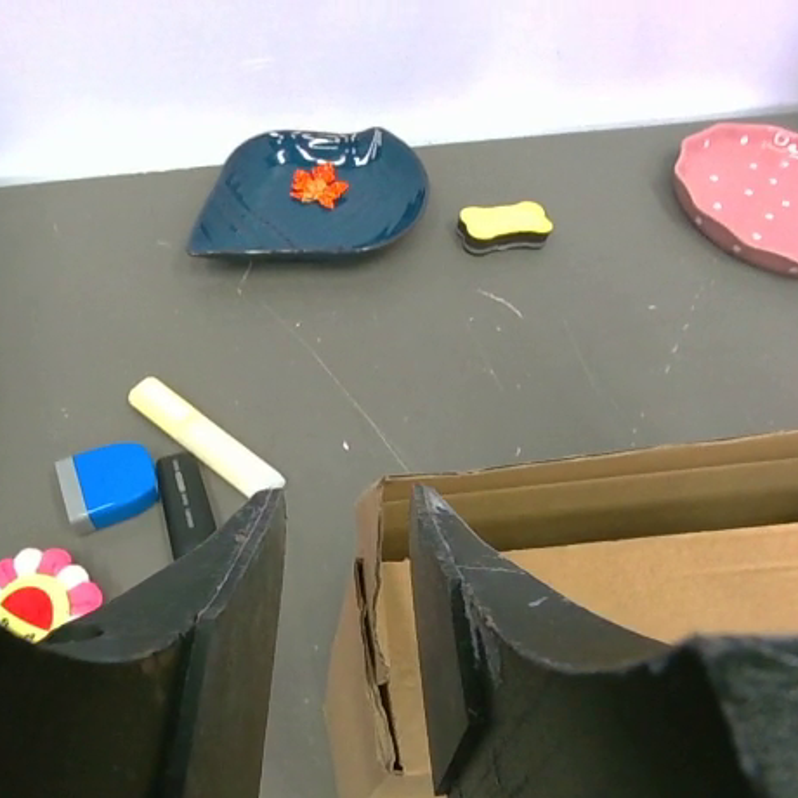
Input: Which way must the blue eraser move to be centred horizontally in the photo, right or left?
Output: Right
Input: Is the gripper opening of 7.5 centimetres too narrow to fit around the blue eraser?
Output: Nope
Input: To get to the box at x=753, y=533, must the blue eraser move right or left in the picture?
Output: Right
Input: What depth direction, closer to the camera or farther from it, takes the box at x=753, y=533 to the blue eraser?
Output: Farther
